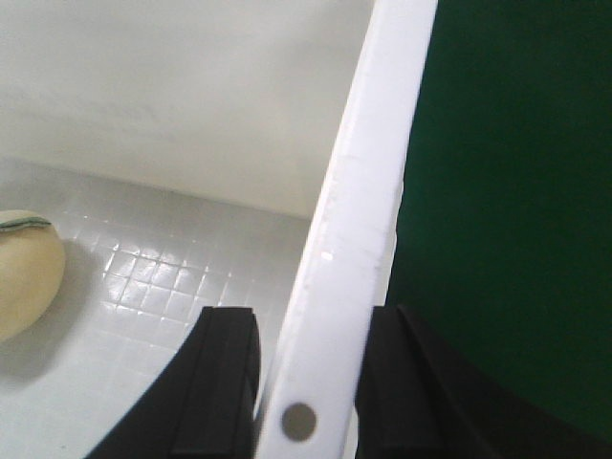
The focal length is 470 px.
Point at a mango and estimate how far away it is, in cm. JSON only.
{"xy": [25, 273], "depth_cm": 30.0}
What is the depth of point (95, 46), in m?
0.235
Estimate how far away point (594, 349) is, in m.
0.324
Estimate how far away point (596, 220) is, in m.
0.359
